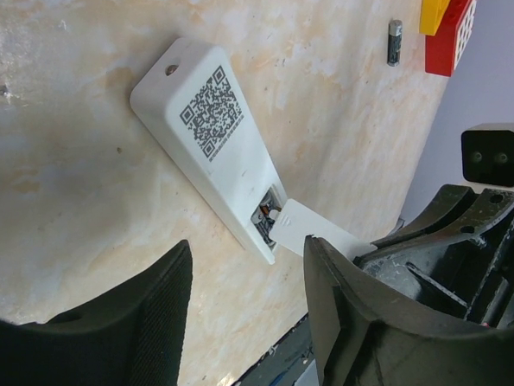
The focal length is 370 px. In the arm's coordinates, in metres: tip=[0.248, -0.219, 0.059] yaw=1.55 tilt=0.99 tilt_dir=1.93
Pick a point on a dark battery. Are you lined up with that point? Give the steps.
Dark battery: pixel (396, 24)
Where the gripper would land if lowered straight down: (170, 208)
Error right in the image ≈ 0.254 m
Error up in the image ≈ 0.055 m
Image right, in the arm's axes = (cos(yaw), sin(yaw)) = (cos(1.55), sin(1.55)) = (0.021, 1.000)
Image up, in the arm's axes = (-sin(yaw), cos(yaw)) = (-1.000, 0.021)
Move = error right * image right + error up * image up = 0.254 * (0.021, 1.000) + 0.055 * (-1.000, 0.021) = (-0.050, 0.255) m
New position = tip + move = (0.248, -0.219) + (-0.050, 0.255) = (0.198, 0.036) m
Length of the move = sqrt((-0.050)^2 + 0.255^2) = 0.260 m
Lined up (within 0.02 m)? 0.260 >= 0.02, so no
